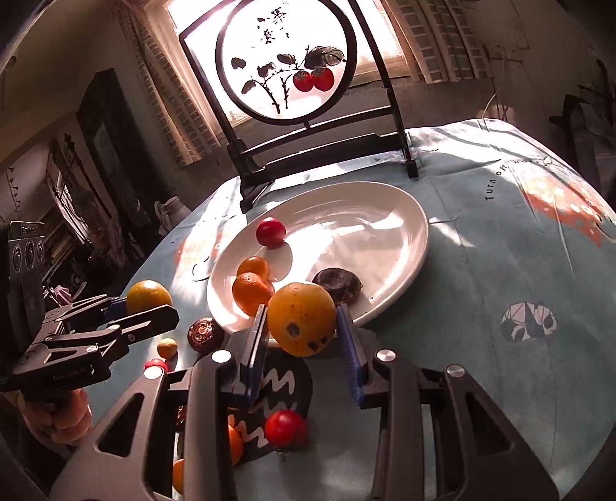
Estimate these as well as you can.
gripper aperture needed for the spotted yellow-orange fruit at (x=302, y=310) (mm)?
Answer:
33 millimetres
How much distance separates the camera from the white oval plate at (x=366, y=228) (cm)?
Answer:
28.1 centimetres
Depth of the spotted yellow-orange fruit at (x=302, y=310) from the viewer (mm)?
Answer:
107 millimetres
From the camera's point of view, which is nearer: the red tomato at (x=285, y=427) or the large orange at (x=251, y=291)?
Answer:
the red tomato
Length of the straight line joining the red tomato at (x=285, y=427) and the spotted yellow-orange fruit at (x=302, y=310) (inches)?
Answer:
3.5 inches
